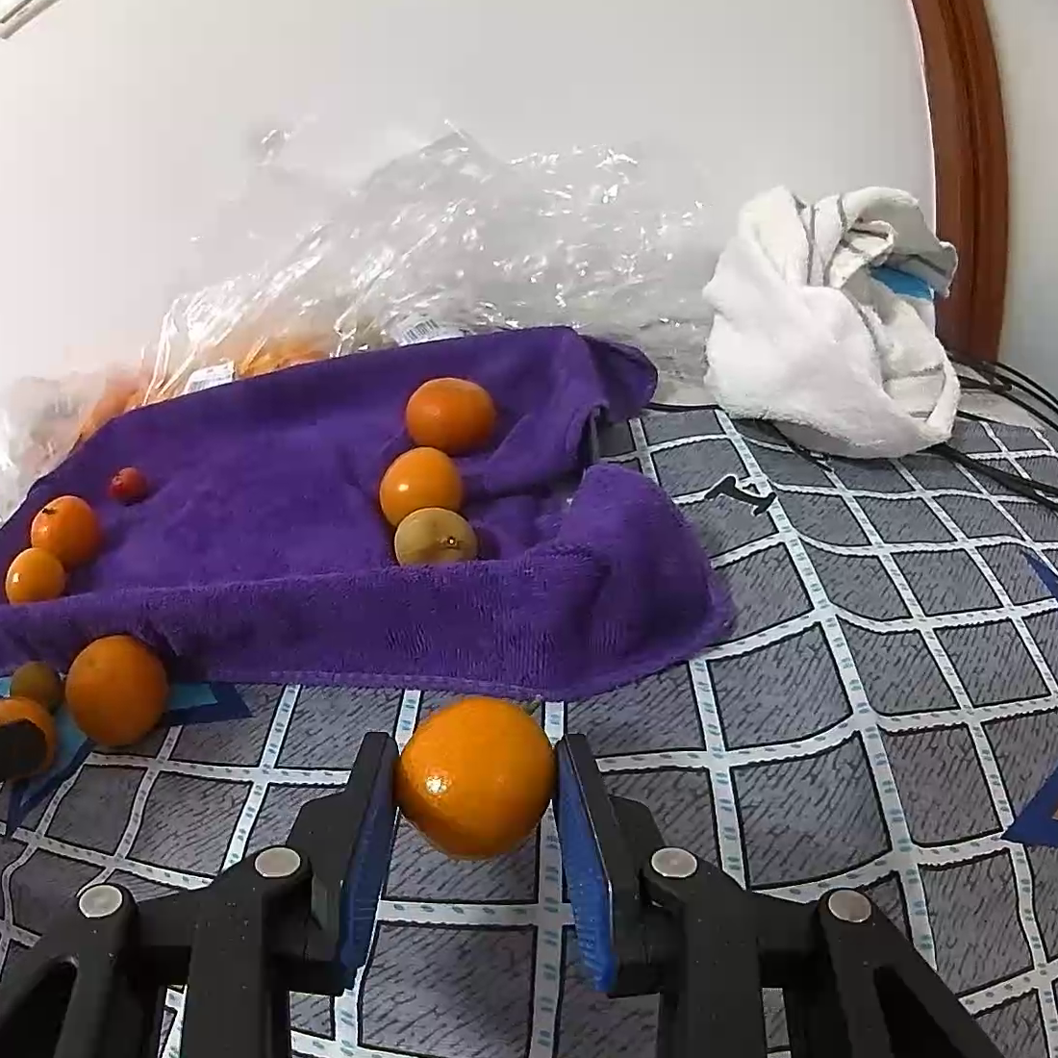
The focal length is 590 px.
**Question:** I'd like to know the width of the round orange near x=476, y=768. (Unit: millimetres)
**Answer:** Probably around 30 millimetres.

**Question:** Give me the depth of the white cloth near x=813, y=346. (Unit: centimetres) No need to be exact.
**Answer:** About 20 centimetres from the camera.

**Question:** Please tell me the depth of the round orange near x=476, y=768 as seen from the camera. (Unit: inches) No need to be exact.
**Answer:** 4 inches, roughly.

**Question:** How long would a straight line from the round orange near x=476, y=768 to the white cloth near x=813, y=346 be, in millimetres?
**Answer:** 217 millimetres or so.

